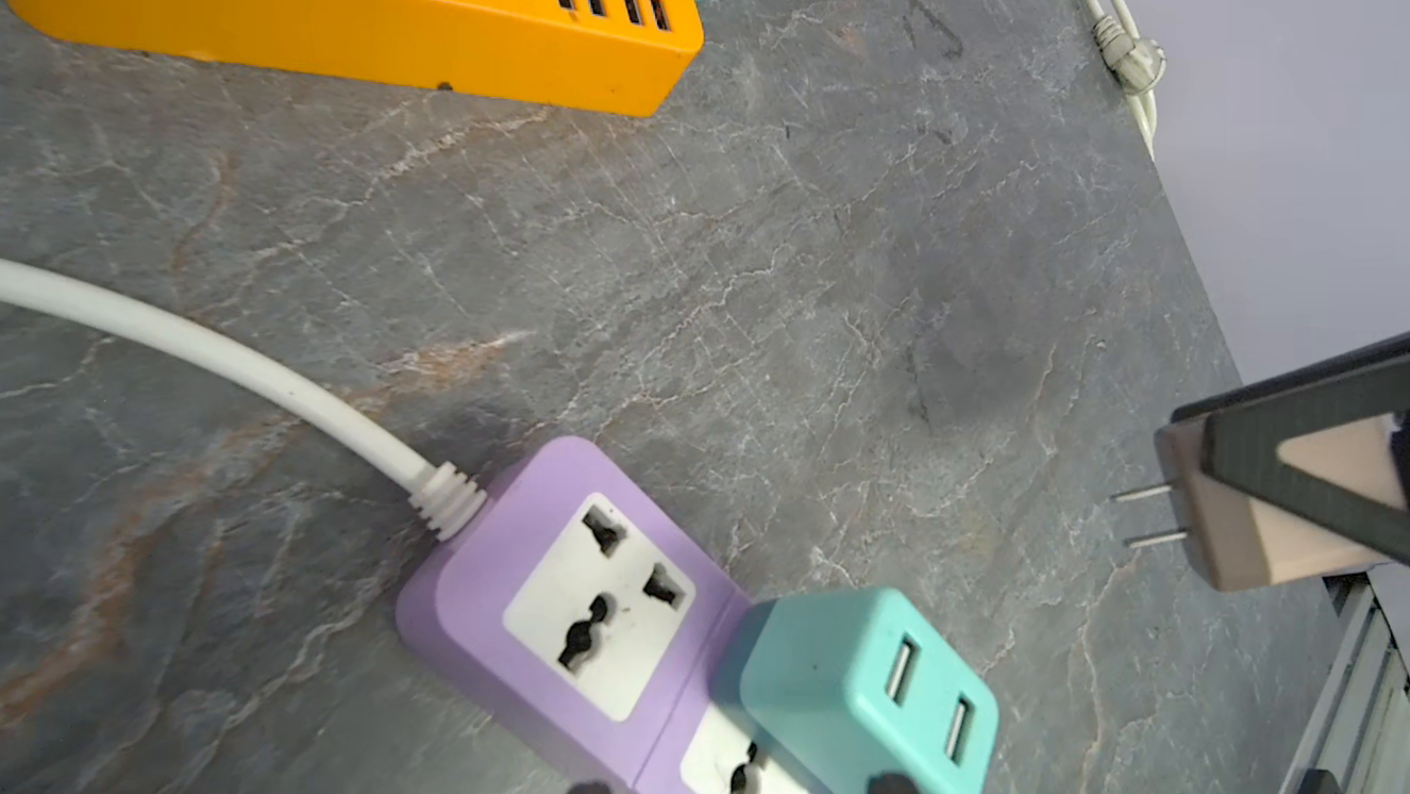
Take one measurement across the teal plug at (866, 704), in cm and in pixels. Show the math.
Physical size ~ 4.1 cm
Opposite edges: (800, 771), (937, 633)
Apparent size = sqrt((937 - 800)**2 + (771 - 633)**2) = 194 px
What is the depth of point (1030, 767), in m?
0.27
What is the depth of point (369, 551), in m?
0.16
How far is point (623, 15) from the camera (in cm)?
20.4
